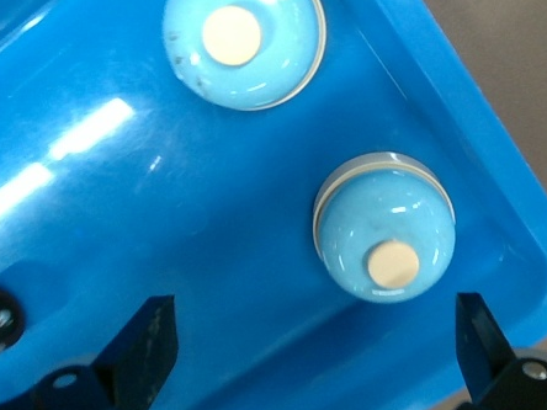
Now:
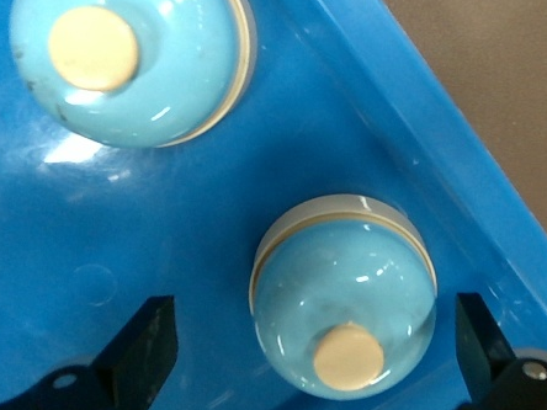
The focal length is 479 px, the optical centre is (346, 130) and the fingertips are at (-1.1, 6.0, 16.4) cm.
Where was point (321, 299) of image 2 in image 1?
[372, 223]
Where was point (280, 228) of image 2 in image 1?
[337, 176]
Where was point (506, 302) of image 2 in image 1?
[508, 239]
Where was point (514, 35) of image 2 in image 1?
[518, 34]
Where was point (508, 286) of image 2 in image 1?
[510, 224]
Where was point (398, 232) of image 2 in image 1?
[428, 180]
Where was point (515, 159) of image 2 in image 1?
[517, 130]
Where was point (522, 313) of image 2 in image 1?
[520, 247]
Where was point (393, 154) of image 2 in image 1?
[426, 122]
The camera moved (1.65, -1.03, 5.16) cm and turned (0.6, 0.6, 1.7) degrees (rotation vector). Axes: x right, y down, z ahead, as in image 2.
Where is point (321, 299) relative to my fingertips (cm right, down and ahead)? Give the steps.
Match in image 1: (372, 223)
Lens distortion: small
Without the rotation = (372, 223) rotated by (-0.6, -0.6, -1.7) degrees = (370, 227)
Disparity in y = 227 - 299 = -72 px
Pixels from centre = 227 - 130 = 97 px
Depth = (focal length * move down - pixels from centre * move ahead) / disparity = (479 * (-1.03) - 97 * 5.16) / (-72) = (-493.37 - 500.52) / (-72) = -993.89 / (-72) = 13.8 cm
Right of the camera = (x - centre x) * depth / focal length = (321 - 346) * 13.8 / 479 = -0.7 cm
Down from the camera = (y - centre y) * depth / focal length = (299 - 130) * 13.8 / 479 = 4.9 cm
Offset = (right, down, depth) - fingertips = (-0.7, 4.9, 13.8) - (-1.1, 6.0, 16.4) = (0.4, -1.1, -2.6) cm
Would closing now pinch that exact spot? maybe
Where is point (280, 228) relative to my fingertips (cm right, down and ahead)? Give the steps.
Match in image 1: (337, 176)
Lens distortion: small
Without the rotation = (337, 176) rotated by (-0.6, -0.6, -1.7) degrees = (333, 181)
Disparity in x = 333 - 280 = 53 px
Pixels from centre = 333 - 346 = -13 px
Depth = (focal length * move right - pixels from centre * move ahead) / disparity = (479 * 1.65 - (-13) * 5.16) / 53 = (790.35 - (-67.08)) / 53 = 857.43 / 53 = 16.2 cm
Right of the camera = (x - centre x) * depth / focal length = (280 - 346) * 16.2 / 479 = -2.2 cm
Down from the camera = (y - centre y) * depth / focal length = (228 - 130) * 16.2 / 479 = 3.3 cm
Offset = (right, down, depth) - fingertips = (-2.2, 3.3, 16.2) - (-1.1, 6.0, 16.4) = (-1.1, -2.7, -0.2) cm
Would closing now pinch that exact spot? no
